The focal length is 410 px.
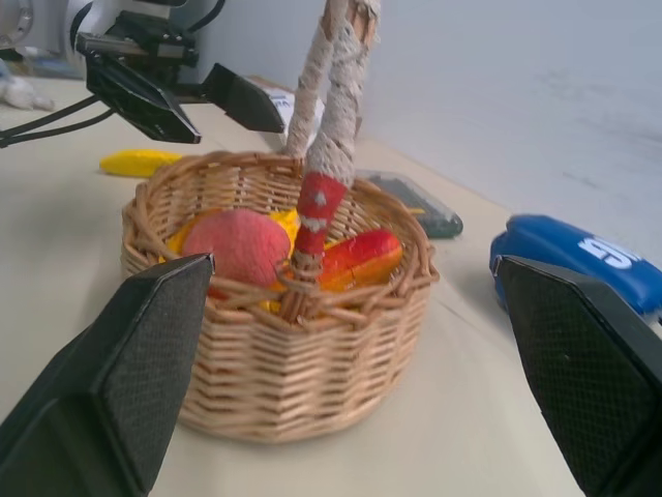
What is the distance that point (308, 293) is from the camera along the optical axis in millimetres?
171

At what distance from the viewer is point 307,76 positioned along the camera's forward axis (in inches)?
11.66

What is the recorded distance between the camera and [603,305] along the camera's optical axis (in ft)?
0.22

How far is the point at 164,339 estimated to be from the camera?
72 millimetres

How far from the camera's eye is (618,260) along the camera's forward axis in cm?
36.8

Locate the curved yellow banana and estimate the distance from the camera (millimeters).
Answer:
(140, 163), 436 millimeters

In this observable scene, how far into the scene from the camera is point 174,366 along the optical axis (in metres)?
0.08

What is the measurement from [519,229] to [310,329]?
312 mm

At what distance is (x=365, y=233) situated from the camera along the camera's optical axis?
0.29 metres

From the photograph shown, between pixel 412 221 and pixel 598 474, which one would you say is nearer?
pixel 598 474

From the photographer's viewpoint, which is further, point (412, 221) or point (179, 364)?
point (412, 221)

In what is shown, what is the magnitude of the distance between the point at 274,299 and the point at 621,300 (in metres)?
0.13

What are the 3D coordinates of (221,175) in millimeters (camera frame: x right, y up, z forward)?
(-82, 56, 320)

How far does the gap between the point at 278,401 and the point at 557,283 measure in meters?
0.16

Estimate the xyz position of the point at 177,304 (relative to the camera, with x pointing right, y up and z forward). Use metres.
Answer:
(-0.029, -0.011, 0.079)

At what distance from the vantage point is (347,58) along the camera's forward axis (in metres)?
0.15

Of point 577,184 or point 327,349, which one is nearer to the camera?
point 327,349

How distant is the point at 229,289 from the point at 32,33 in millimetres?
205
